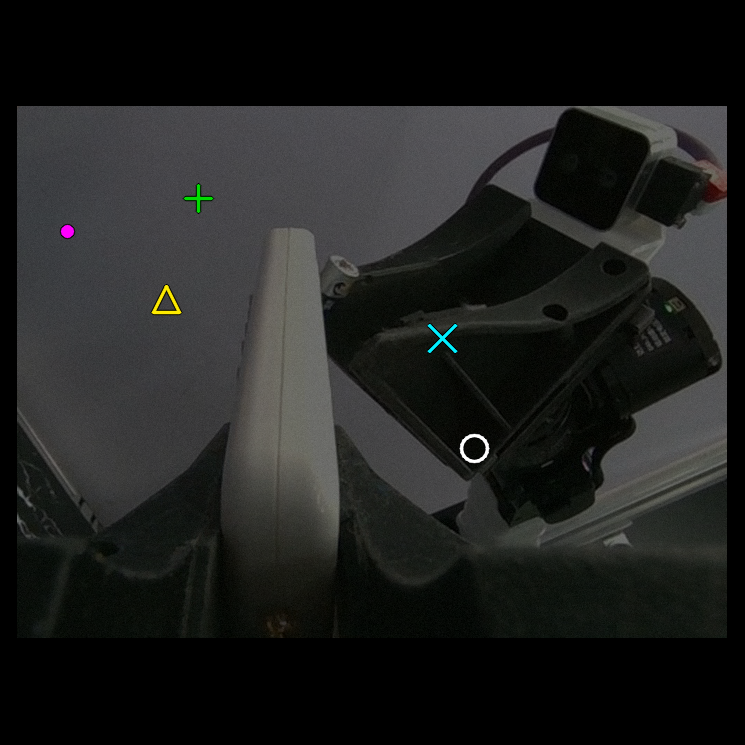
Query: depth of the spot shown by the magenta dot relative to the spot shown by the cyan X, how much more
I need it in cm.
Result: 49.9
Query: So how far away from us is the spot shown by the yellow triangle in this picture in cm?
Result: 72.9
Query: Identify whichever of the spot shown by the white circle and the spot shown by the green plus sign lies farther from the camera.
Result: spot shown by the green plus sign
